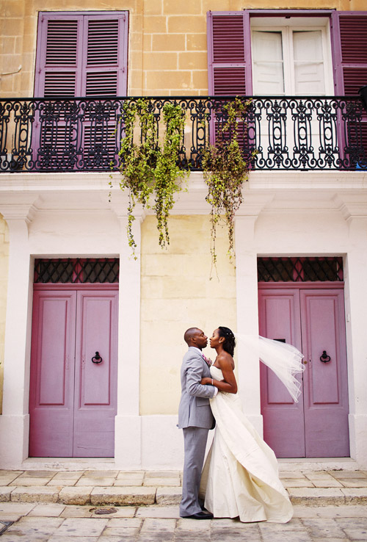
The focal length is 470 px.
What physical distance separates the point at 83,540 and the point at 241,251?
4.11 m

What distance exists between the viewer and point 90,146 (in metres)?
6.71

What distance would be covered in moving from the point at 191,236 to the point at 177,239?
22 cm

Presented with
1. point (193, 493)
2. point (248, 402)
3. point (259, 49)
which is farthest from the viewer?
point (259, 49)

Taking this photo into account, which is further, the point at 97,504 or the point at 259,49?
the point at 259,49

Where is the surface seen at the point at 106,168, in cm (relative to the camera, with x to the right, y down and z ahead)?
(-108, -144, 657)

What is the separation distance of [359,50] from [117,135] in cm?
401

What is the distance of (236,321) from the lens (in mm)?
6605

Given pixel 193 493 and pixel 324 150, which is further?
pixel 324 150

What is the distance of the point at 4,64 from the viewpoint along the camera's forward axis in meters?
7.30

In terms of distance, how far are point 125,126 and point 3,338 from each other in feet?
11.5

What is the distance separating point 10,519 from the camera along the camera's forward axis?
4.71 meters

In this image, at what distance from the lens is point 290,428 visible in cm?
662

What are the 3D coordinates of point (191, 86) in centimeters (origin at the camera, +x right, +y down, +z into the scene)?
(13, -286, 721)

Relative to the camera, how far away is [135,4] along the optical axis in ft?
24.4

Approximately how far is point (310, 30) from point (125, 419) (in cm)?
672

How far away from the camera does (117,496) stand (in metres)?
5.18

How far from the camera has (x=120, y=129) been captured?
6.59m

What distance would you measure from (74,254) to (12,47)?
3505 mm

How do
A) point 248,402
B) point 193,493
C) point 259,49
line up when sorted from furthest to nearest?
point 259,49 > point 248,402 > point 193,493

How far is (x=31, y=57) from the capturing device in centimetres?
734

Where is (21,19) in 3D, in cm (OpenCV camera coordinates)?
(-258, -400, 742)
